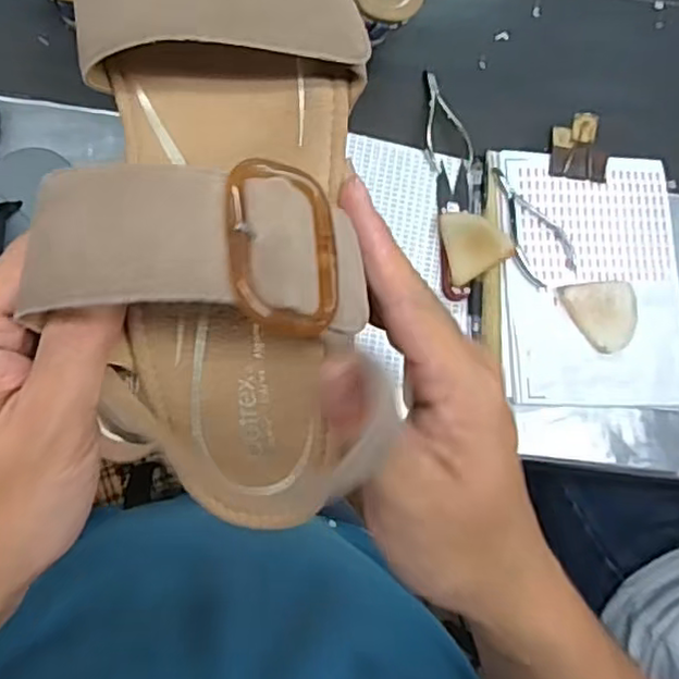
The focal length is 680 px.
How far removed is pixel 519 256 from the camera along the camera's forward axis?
59.5cm

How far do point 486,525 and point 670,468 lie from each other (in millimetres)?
440

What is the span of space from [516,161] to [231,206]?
1.550 feet

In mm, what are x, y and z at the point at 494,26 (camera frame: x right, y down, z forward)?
(143, -296, 637)

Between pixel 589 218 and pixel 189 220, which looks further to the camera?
pixel 589 218

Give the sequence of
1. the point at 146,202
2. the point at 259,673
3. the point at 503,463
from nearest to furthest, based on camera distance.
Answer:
the point at 146,202, the point at 503,463, the point at 259,673

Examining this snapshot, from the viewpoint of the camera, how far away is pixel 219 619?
0.307 meters

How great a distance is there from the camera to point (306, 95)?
0.754 ft

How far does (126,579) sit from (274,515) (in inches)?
5.31

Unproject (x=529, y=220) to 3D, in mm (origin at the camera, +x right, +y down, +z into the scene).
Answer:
(155, -105, 601)

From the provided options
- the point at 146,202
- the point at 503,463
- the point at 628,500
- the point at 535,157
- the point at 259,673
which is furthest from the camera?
the point at 628,500

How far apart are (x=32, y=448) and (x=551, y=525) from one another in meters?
0.749

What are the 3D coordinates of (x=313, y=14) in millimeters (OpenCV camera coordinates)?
(-8, -102, 204)

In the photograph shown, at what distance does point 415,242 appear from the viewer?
590 millimetres

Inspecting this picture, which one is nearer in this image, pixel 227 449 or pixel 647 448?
pixel 227 449

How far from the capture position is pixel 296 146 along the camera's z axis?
231 millimetres

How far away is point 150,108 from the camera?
23.7 cm

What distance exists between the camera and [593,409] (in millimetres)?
603

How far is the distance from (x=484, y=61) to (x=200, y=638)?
539 mm

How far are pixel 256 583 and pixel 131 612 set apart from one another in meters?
0.060

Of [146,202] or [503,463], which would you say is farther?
[503,463]

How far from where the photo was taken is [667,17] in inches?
26.79

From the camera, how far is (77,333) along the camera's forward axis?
0.197m
